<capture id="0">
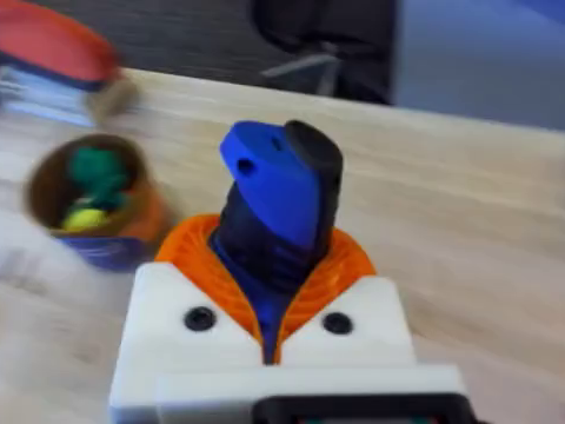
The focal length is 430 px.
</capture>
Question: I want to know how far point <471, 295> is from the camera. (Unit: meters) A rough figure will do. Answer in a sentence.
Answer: That's 0.46 m.

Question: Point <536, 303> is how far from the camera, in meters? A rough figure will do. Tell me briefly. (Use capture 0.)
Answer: 0.45 m.

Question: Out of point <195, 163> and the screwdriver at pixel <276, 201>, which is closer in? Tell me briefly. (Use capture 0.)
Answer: Should be the screwdriver at pixel <276, 201>.

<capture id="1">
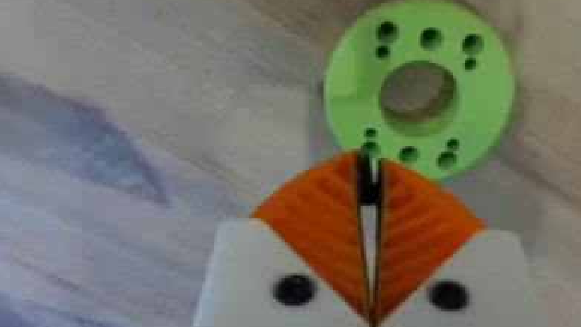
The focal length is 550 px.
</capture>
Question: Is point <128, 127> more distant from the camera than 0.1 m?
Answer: Yes

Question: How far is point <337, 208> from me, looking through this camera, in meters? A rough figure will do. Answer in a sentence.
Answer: That's 0.17 m.

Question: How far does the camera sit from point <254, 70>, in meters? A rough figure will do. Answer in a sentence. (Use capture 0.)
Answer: Point <254, 70> sits about 2.27 m away.

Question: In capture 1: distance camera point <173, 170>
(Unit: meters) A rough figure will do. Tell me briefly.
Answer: 0.30 m, roughly.

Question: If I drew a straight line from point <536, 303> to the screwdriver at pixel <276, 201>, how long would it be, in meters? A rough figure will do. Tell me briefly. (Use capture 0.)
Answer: Roughly 0.40 m.

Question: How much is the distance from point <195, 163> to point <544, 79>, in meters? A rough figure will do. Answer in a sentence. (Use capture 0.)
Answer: I get 1.29 m.

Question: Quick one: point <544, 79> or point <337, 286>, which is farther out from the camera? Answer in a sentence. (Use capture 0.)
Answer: Point <544, 79> is more distant.

